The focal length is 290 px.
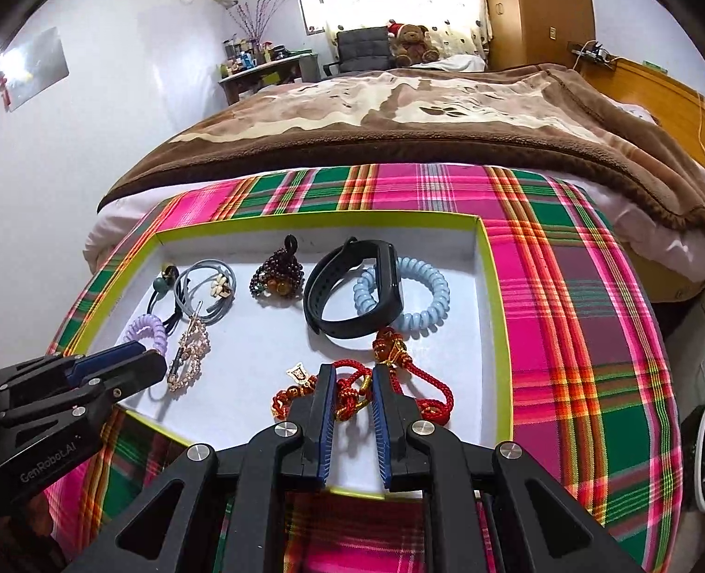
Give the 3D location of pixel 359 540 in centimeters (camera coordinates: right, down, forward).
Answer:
(0.3, 10.5, 8.4)

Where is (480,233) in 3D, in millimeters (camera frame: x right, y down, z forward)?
(75, -32, 154)

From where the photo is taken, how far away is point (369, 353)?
14.4 centimetres

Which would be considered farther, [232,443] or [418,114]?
[418,114]

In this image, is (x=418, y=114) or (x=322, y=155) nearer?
(x=322, y=155)

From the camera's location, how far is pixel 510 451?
0.06m

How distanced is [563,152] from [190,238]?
0.49m

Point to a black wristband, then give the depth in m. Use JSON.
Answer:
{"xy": [349, 292], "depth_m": 0.174}

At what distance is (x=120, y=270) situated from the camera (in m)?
0.26

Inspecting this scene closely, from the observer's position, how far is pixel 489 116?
0.60 metres

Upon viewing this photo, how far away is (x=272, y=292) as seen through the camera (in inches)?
7.23

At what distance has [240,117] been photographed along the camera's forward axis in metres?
0.79

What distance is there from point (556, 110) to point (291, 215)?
113.5 cm

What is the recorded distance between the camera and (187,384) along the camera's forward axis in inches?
5.68

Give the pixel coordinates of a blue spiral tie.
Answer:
[423, 306]

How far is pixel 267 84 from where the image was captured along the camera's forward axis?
191.6 centimetres

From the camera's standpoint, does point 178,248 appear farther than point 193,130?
No

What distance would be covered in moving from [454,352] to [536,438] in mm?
62

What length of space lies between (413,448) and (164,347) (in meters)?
0.17
